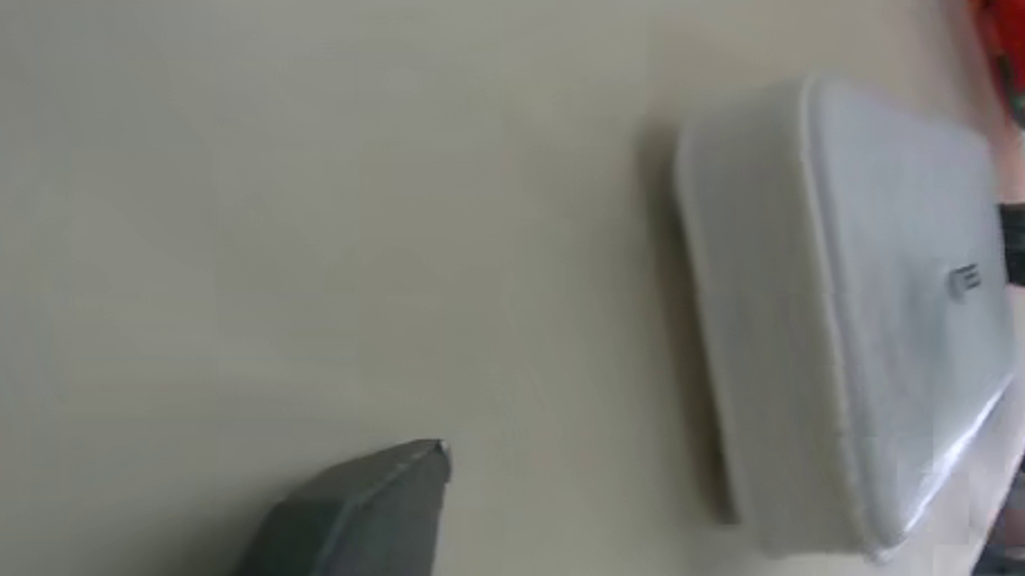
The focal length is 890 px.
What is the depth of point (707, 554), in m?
0.16
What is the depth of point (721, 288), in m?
0.14
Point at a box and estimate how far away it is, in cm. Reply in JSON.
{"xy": [848, 310], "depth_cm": 14.0}
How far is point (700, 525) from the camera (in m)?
0.15
